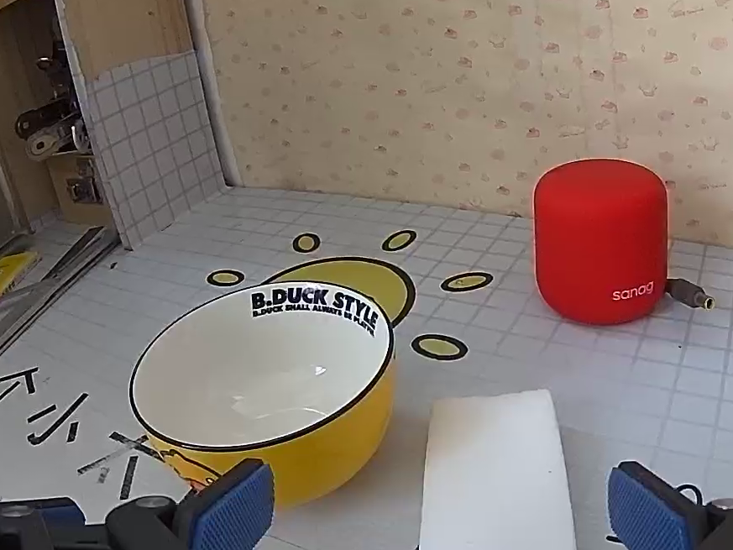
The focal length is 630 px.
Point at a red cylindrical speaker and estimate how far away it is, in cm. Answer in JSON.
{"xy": [599, 213], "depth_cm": 31.9}
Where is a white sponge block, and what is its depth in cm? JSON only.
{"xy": [496, 521], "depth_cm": 23.3}
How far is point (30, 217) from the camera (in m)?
0.599
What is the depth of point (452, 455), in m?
0.263
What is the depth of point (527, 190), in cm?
47.8
